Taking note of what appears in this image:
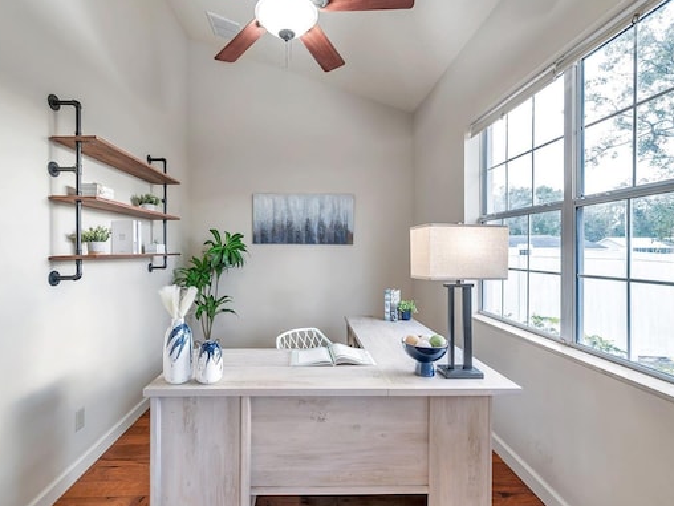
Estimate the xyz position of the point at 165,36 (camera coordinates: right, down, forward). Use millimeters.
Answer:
(-1606, -2010, 3053)

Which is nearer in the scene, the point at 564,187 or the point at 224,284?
the point at 564,187

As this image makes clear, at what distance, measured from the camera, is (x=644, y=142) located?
1.54m

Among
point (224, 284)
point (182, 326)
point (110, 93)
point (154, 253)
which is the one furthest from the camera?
point (224, 284)

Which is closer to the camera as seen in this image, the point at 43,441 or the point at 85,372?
the point at 43,441

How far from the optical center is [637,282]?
1572 millimetres

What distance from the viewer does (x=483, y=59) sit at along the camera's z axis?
2.50 m

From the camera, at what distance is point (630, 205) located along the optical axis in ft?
5.28

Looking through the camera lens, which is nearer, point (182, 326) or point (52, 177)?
point (182, 326)

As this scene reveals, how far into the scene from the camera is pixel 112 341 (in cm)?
226

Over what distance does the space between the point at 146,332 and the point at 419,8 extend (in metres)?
3.23

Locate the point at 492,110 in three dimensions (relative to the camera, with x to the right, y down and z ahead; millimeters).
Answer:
(1045, -968, 2433)

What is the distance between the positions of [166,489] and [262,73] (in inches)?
153

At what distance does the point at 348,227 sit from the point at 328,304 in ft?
2.98

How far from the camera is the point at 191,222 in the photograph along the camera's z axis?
3.79m

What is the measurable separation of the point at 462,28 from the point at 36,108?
2.75 meters

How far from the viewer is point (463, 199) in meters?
2.82

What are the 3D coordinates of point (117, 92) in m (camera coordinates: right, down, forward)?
(-1.56, -1.14, 2.31)

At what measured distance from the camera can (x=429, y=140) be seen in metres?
3.56

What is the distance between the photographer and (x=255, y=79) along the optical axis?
151 inches

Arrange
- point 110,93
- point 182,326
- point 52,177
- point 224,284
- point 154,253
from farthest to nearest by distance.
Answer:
point 224,284
point 154,253
point 110,93
point 52,177
point 182,326

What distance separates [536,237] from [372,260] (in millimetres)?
1982

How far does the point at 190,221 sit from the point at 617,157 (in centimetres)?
360
